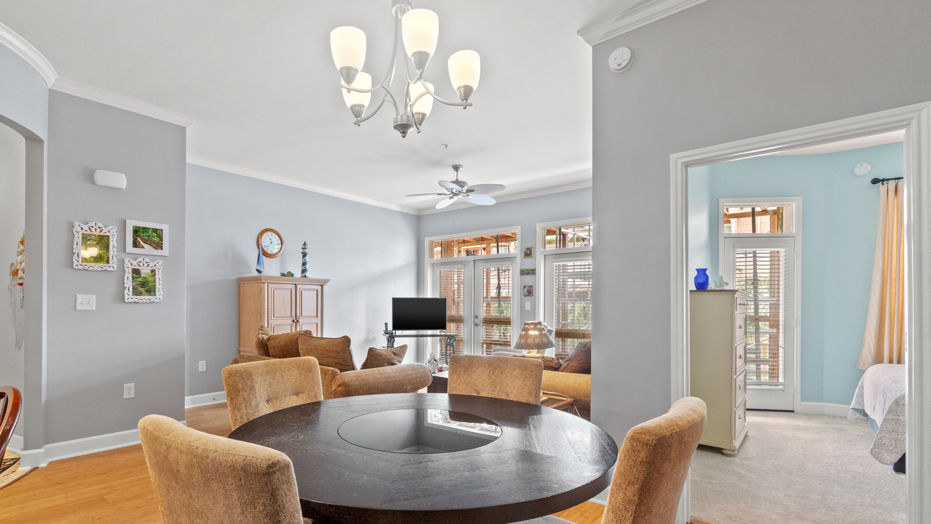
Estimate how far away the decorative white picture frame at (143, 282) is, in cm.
388.2
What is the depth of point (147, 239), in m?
3.895
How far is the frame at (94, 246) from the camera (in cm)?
362.3
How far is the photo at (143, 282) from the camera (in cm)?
388.2
